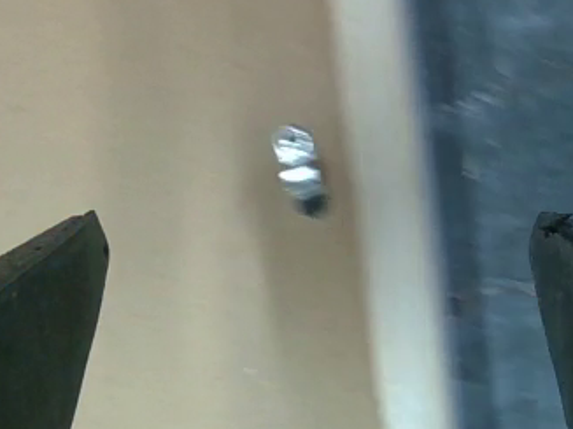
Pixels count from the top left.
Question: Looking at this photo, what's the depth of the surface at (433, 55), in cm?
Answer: 18.1

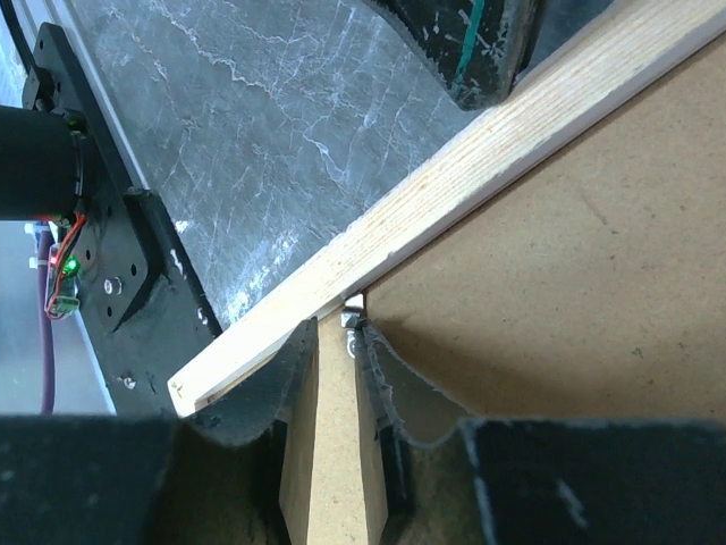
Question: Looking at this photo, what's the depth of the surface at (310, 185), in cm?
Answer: 18.0

